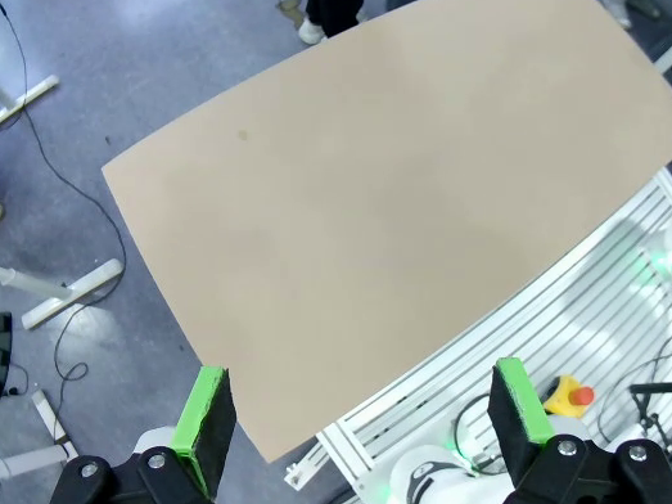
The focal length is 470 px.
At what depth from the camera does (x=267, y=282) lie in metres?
0.753

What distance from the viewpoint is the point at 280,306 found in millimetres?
744

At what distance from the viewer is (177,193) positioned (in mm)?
785

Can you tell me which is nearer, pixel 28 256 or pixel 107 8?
pixel 28 256

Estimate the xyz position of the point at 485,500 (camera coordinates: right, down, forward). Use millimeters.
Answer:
(182, 312, 505)

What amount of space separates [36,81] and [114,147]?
0.677m

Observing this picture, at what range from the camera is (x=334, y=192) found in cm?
79.2

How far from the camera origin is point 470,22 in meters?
0.895

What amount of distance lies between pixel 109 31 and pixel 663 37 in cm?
300.3

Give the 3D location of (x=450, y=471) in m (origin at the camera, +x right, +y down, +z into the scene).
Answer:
(0.177, 0.347, 0.666)

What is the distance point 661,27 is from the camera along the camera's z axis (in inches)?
80.27

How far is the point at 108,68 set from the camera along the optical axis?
1.858 metres

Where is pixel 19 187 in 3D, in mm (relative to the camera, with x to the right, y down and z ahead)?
(-1401, -279, 1720)

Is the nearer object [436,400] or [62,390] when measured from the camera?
[436,400]

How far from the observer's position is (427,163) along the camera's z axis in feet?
2.658

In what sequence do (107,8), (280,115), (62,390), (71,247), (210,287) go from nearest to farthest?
(210,287) → (280,115) → (62,390) → (71,247) → (107,8)

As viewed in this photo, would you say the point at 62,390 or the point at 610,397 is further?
the point at 62,390

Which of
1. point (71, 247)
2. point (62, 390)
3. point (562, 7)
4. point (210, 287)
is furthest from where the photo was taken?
point (71, 247)

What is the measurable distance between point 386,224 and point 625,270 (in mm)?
595

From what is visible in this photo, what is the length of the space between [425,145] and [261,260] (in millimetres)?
355

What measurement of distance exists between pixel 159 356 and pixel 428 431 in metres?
1.134

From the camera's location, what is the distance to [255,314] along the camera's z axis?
2.427 feet

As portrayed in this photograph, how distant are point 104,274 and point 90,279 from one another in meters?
0.062
